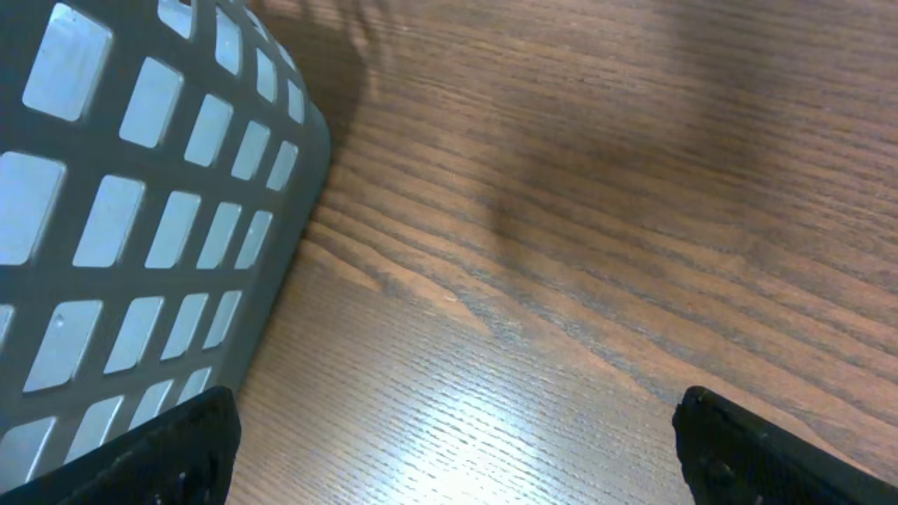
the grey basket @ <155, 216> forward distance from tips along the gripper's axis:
4.9 cm
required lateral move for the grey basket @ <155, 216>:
Left
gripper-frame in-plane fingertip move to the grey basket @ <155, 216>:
Left 8.3 cm, up 2.5 cm
